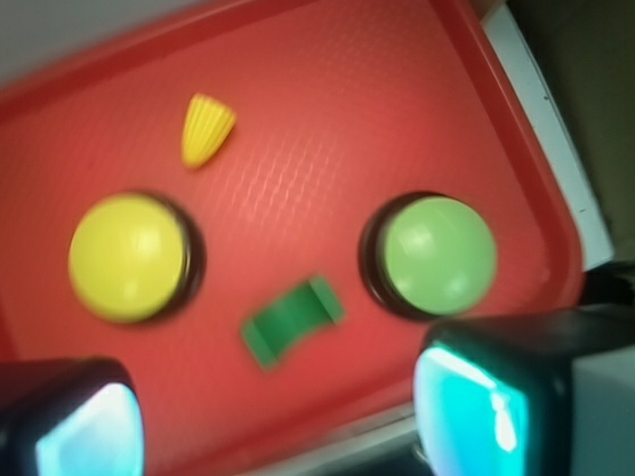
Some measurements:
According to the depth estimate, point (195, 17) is 251 millimeters from the camera.
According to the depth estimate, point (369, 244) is 248 millimeters from the camera.
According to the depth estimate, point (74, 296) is 233 millimeters from the camera.
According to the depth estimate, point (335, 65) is 272 millimeters from the camera.
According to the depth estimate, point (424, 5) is 290 millimeters from the camera.
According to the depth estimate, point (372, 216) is 262 millimeters from the camera.
